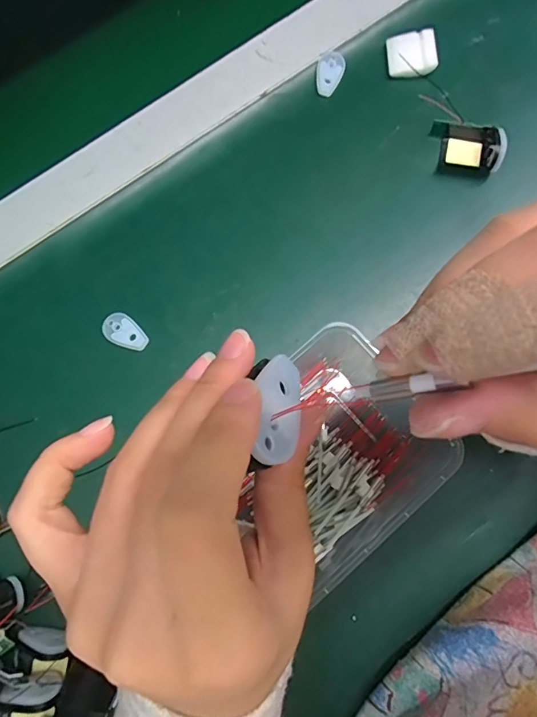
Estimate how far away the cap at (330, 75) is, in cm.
36.6
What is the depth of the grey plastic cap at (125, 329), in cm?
33.5
